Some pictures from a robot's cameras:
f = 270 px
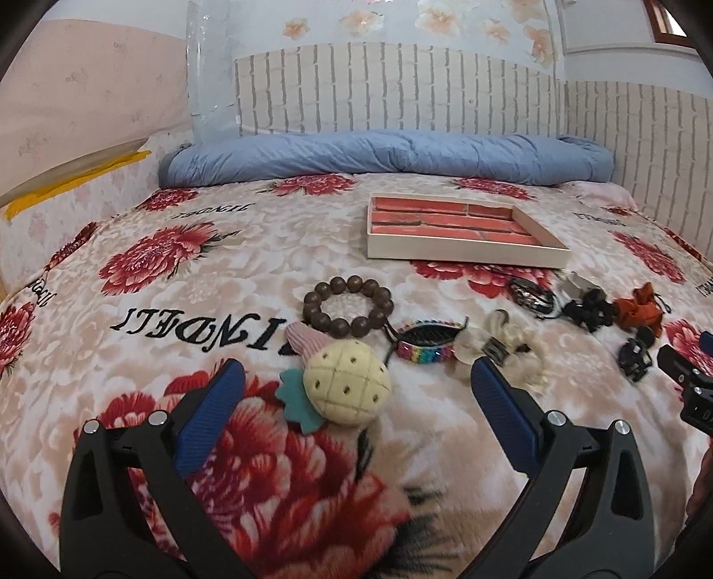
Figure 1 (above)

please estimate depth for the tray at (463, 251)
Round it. About 36 cm
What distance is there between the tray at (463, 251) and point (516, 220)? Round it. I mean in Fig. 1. About 29 cm
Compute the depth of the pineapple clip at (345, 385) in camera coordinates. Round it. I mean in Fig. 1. About 17 cm
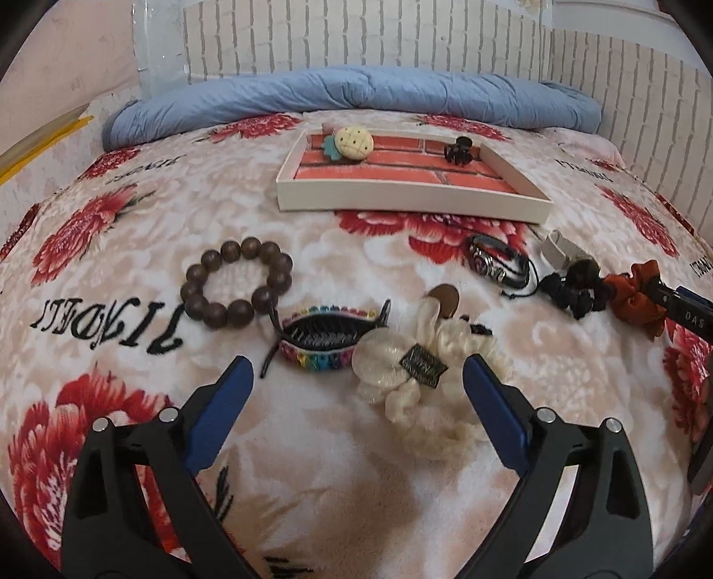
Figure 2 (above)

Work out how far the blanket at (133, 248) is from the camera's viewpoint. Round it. About 24 cm
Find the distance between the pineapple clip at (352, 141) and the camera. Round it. About 37 cm
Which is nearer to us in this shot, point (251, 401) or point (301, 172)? Point (251, 401)
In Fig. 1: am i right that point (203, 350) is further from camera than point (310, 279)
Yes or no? No
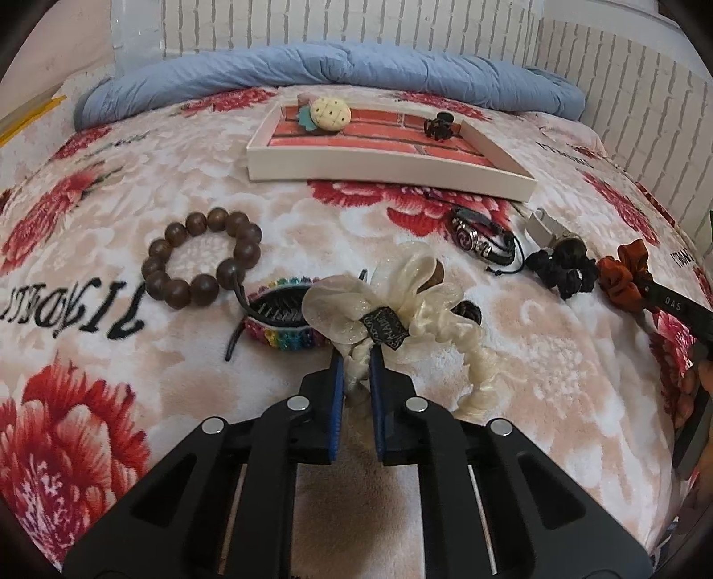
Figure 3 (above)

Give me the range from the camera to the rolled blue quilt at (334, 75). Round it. About 65 cm
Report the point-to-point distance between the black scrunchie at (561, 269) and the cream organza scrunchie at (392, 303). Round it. About 17 cm
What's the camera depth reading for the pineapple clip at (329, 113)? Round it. About 33 cm
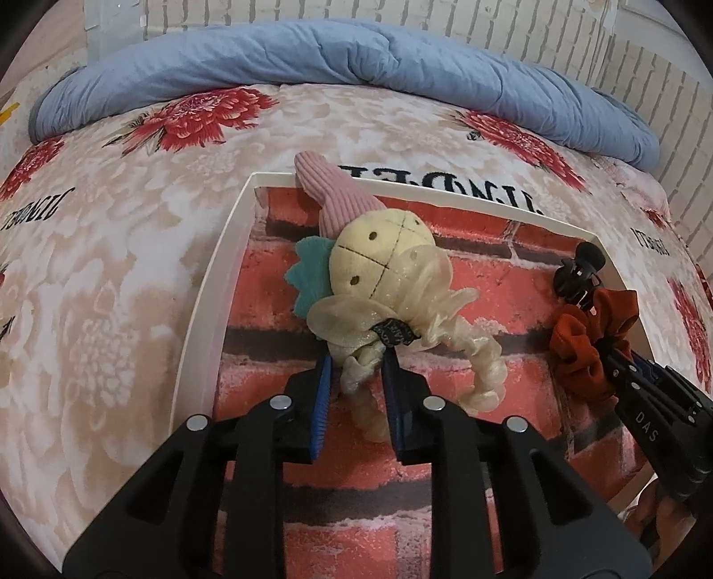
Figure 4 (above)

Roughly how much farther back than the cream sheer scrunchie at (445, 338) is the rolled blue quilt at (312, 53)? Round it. About 26 cm
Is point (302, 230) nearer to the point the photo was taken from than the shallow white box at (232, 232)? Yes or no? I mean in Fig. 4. No
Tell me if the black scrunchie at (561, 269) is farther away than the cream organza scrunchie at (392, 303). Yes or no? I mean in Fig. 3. Yes
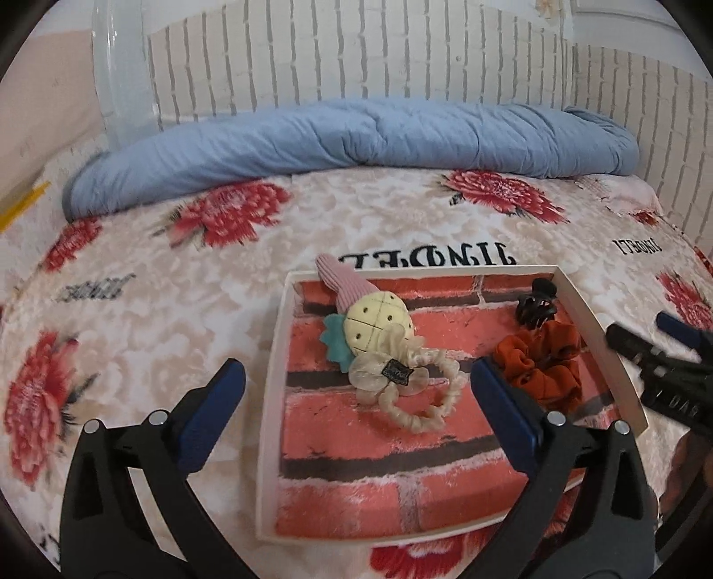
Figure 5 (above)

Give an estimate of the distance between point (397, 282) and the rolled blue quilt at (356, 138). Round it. About 43 cm
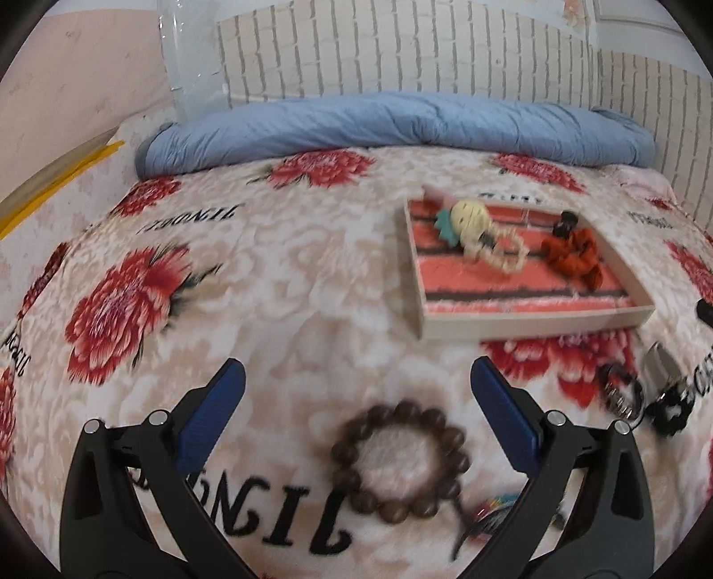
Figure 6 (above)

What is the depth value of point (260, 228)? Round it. About 40 cm
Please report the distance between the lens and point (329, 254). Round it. About 33 cm
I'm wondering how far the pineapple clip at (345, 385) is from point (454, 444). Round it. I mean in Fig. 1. About 8 cm
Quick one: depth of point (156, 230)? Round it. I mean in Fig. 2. About 26 cm
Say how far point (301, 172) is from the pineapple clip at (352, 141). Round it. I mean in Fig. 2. About 9 cm
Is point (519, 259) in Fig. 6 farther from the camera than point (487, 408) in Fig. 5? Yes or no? Yes
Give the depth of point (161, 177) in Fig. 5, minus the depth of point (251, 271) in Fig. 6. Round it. 20 cm
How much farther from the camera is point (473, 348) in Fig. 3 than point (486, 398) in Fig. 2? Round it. 2 cm
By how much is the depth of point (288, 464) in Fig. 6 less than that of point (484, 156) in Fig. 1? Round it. 71 cm
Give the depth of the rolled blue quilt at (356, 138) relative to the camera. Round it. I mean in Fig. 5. About 56 cm
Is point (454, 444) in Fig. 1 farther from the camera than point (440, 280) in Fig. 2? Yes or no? No
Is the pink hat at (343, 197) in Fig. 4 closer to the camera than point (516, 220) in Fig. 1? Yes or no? Yes
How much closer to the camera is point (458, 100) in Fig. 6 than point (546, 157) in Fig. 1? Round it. 12 cm
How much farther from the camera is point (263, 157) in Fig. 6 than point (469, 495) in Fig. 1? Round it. 59 cm
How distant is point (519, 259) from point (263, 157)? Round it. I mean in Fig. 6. About 71 cm
